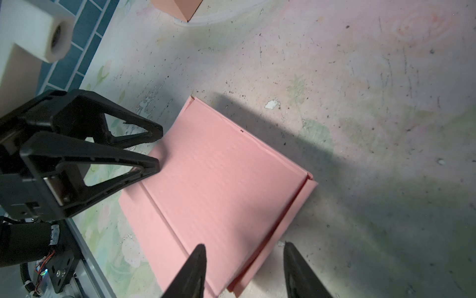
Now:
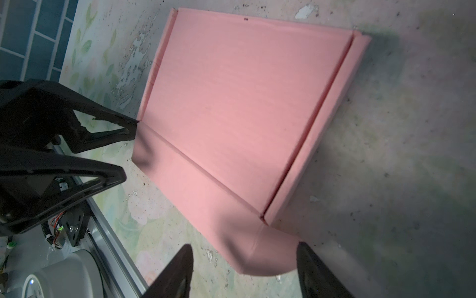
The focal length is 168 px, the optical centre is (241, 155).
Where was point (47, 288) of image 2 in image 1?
out of view
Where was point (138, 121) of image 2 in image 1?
moved
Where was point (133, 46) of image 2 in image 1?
[139, 106]
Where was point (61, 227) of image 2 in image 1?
[44, 272]
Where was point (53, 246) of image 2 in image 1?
[31, 293]
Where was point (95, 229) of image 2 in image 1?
[84, 273]
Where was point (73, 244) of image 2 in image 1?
[57, 291]
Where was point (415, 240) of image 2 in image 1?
[349, 275]
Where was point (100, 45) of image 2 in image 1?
hidden
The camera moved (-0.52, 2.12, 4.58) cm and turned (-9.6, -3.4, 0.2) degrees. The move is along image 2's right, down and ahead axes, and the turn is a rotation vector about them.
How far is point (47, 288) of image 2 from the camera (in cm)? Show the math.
In image 1: out of view, so can't triangulate
Estimated depth ≈ 20.5 cm
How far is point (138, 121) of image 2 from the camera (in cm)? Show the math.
In image 1: it moved, so can't triangulate
Estimated depth ≈ 16.4 cm
